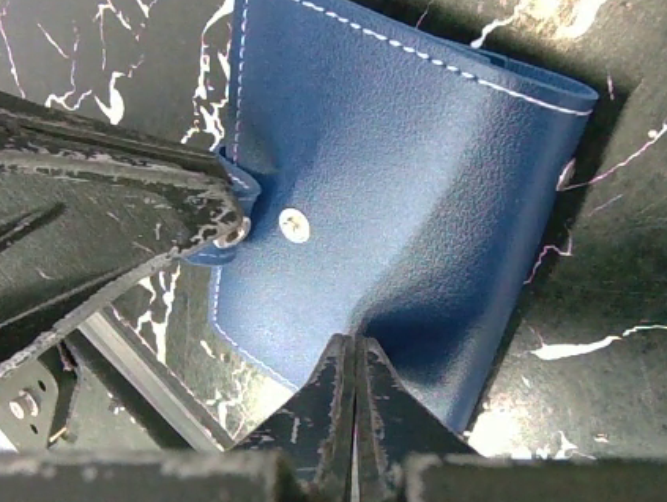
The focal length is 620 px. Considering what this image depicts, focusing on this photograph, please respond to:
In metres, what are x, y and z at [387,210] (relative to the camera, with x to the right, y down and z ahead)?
(0.011, -0.008, 0.129)

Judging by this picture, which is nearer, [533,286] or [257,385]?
[533,286]

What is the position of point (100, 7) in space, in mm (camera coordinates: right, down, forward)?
(-68, -71, 184)

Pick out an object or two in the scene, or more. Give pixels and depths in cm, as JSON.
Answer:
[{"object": "metal snap", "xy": [294, 223], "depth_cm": 14.5}, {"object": "card holder", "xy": [390, 172], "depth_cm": 12.4}]

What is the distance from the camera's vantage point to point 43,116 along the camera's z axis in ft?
0.390

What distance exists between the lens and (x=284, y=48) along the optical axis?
5.01 inches

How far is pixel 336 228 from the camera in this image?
138 mm

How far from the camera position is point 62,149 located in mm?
115

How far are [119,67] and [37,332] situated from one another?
0.094 meters

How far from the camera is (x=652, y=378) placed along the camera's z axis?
0.404ft

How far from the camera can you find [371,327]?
0.145 meters

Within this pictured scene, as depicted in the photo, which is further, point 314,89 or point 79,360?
point 79,360

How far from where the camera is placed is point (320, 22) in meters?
0.120

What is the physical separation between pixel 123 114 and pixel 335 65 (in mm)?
98

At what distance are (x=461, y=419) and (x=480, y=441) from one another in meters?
0.015

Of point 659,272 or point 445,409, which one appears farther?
point 445,409

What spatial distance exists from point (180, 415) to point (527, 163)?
0.180 metres

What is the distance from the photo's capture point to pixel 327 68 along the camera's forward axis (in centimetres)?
12.3
